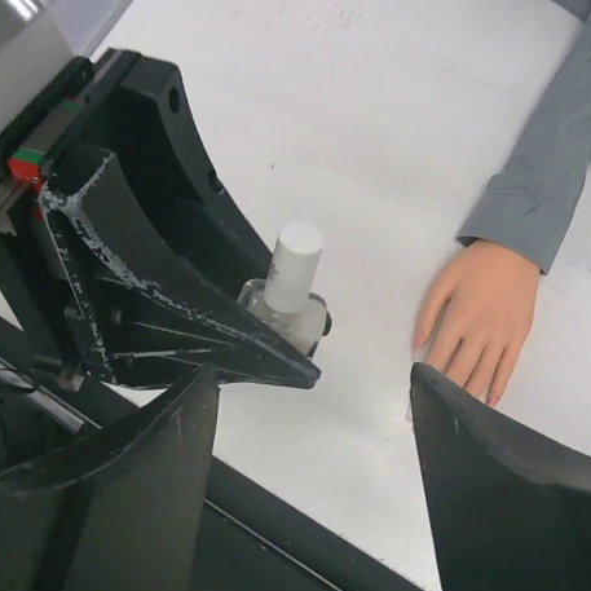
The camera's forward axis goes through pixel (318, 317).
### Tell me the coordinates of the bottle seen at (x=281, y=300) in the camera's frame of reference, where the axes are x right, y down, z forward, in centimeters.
[-1.3, -0.6, 17.7]

